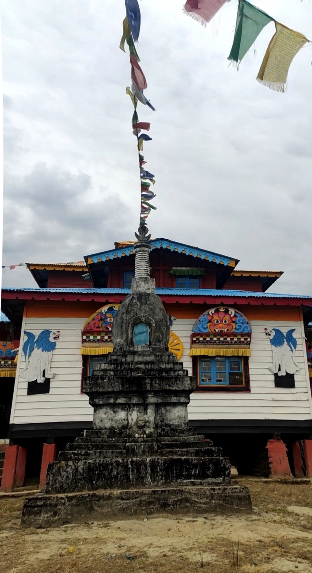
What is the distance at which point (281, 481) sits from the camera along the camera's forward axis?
11102 mm

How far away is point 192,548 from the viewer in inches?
169

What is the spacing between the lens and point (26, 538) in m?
4.90

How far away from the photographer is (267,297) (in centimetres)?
1295

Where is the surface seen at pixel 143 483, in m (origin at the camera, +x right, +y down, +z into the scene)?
(-0.20, 3.16, 6.10)

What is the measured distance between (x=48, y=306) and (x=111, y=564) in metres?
9.72

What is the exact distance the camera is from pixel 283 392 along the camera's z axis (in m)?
12.6

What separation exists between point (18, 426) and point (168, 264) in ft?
27.5

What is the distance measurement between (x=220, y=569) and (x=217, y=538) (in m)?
0.92

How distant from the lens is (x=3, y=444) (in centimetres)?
1495

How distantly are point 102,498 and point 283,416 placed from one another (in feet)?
27.8

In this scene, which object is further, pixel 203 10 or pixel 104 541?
pixel 203 10

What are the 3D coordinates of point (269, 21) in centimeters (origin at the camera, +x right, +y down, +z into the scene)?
(187, -436, 627)

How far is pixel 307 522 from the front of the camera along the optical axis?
5.87 meters

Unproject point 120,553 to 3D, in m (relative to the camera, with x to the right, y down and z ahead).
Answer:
(-0.39, 2.94, 4.20)

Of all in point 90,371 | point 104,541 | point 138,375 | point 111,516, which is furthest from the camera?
point 90,371

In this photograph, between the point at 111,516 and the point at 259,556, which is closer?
the point at 259,556

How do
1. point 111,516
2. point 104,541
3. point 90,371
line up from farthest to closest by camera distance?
point 90,371 > point 111,516 > point 104,541

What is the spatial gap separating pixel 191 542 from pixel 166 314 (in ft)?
16.6

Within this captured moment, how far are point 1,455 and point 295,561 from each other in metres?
12.3

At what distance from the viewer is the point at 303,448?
12.5m

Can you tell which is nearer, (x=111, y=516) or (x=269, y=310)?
(x=111, y=516)

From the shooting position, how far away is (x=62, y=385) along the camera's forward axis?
479 inches
